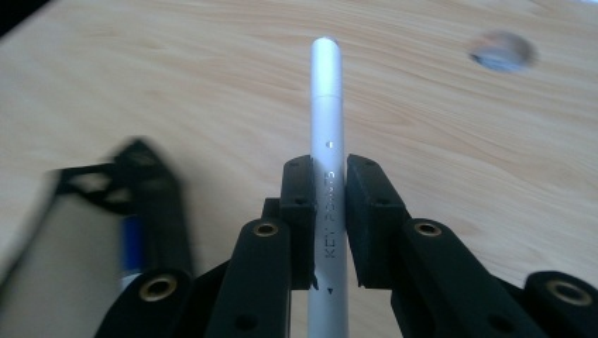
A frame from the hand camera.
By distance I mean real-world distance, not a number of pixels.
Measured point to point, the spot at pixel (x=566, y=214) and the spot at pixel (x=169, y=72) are 34.7 cm apart.
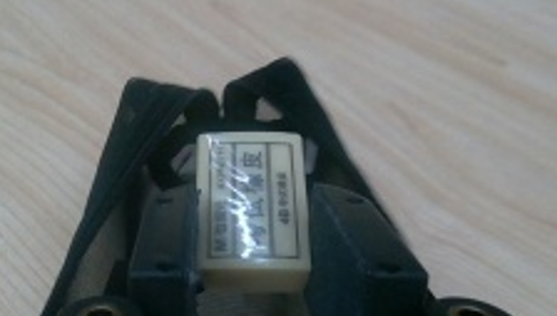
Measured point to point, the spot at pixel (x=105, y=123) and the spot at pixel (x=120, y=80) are 2.9 cm apart.
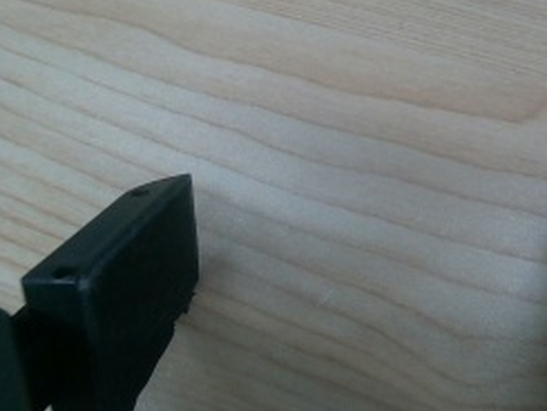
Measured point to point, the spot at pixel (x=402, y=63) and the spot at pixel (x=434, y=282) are 5.8 cm apart.
